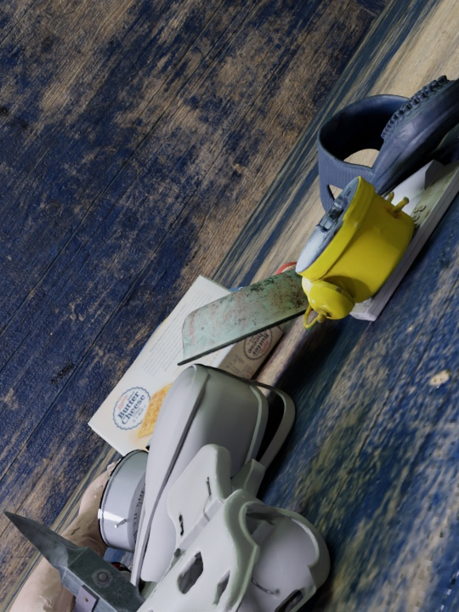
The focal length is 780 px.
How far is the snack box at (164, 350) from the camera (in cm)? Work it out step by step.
Opposite edges: (231, 291), (109, 445)
True size ≈ 21.1 cm
Size in pixels = √((231 - 109)² + (445 - 291)²) = 196 px
Distance from the camera = focal length × true size / size in pixels = 780 × 21.1 / 196 = 84.0 cm
